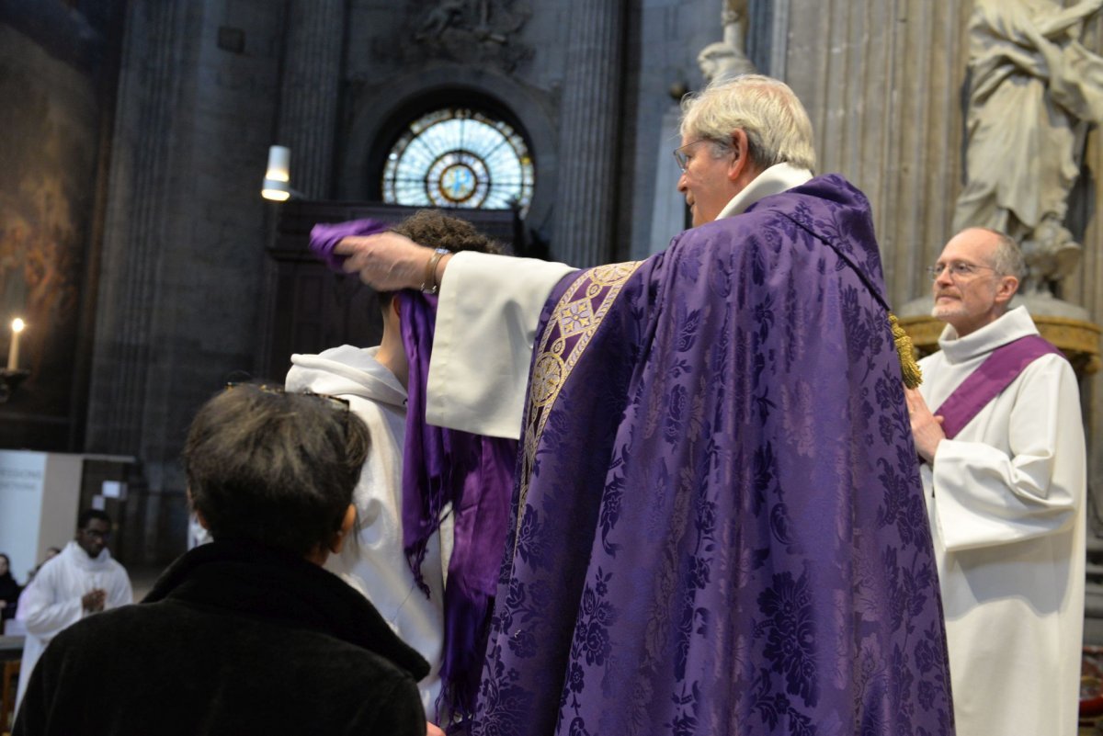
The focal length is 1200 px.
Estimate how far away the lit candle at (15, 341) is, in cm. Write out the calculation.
Opposite edges: (19, 316), (13, 372)
Real span ≈ 36.0 cm
Apparent span = √((19 − 13)² + (372 − 316)²) = 56 px
Distance from the camera = focal length × real span ÷ apparent span = 1200 × 36.0 ÷ 56 = 771.4 cm
